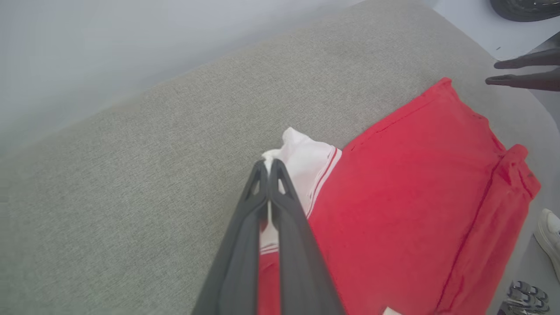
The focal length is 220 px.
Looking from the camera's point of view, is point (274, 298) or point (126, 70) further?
point (126, 70)

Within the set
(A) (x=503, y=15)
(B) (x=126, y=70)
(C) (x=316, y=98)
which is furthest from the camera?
(A) (x=503, y=15)

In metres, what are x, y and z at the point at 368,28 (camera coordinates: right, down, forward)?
(0.175, -0.239, 0.421)

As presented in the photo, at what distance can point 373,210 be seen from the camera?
253 mm

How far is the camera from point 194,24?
16.27 inches

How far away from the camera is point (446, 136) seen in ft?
1.047

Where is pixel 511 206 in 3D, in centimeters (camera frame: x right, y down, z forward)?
(32.2, 8.1, 28.2)

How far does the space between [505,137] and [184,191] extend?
1.687 ft

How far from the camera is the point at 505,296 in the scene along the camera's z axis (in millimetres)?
250

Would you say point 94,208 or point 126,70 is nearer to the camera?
point 94,208

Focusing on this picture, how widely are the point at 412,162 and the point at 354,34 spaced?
0.870 ft

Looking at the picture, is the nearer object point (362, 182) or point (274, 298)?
point (274, 298)

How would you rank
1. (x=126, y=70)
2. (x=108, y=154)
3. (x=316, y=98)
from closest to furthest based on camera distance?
(x=108, y=154)
(x=316, y=98)
(x=126, y=70)

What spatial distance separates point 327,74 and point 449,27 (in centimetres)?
36.9

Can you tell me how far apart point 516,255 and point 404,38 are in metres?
0.403

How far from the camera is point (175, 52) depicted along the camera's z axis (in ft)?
1.424

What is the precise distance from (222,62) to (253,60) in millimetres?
50

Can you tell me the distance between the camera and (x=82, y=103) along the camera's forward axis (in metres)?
0.397

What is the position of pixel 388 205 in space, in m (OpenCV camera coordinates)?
(0.131, 0.068, 0.258)

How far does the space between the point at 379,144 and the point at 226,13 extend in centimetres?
39.6

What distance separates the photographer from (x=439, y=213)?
26.8 cm

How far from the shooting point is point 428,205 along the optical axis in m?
0.269

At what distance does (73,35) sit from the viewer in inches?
12.13
